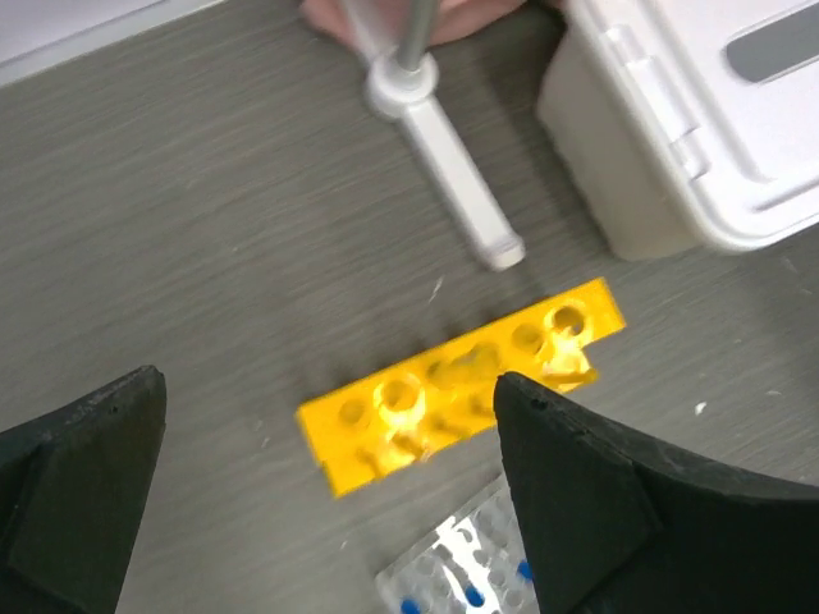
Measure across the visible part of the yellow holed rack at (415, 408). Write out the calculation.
Actual span ≈ 22.7 cm
Edges: (314, 453), (621, 316)
Span in the image = √((621 − 314)² + (453 − 316)²) = 336 px
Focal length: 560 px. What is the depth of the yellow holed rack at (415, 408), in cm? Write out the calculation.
Depth = focal length × actual span / span in the image = 560 × 22.7 / 336 = 37.8 cm
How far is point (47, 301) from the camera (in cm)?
46.0
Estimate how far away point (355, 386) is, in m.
0.365
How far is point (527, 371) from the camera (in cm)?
36.9
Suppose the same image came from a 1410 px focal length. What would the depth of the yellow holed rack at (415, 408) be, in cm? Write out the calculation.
Depth = focal length × actual span / span in the image = 1410 × 22.7 / 336 = 95.3 cm
